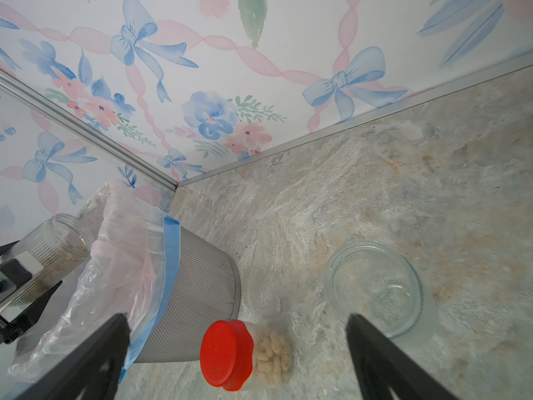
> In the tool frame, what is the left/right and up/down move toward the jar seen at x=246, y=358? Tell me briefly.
Jog 0.2 inches to the right and 7.7 inches down.
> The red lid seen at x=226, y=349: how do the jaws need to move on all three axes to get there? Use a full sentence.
0.7 inches to the left, 7.6 inches down and 4.3 inches forward to get there.
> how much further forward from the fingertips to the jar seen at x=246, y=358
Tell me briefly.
Close to 4.0 inches.
